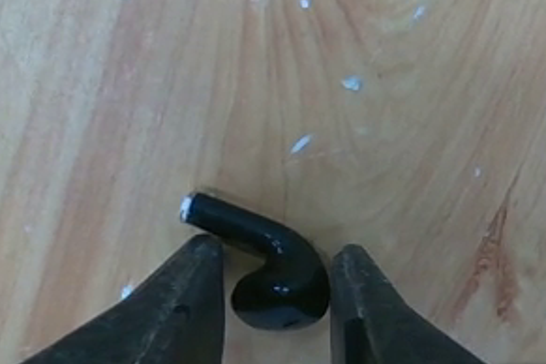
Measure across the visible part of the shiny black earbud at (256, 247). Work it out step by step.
Actual size ~ 2.7 cm
Edge pixels: (230, 202), (302, 325)
Size in the image = sqrt((302 - 230)**2 + (325 - 202)**2) = 143 px
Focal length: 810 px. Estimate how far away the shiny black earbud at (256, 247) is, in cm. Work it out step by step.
Depth = focal length * actual size / size in the image = 810 * 2.7 / 143 = 15.3 cm
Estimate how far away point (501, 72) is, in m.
0.140
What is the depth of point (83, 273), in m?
0.153
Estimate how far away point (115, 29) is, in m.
0.139
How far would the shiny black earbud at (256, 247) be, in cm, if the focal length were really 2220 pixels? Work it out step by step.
Depth = focal length * actual size / size in the image = 2220 * 2.7 / 143 = 41.9 cm
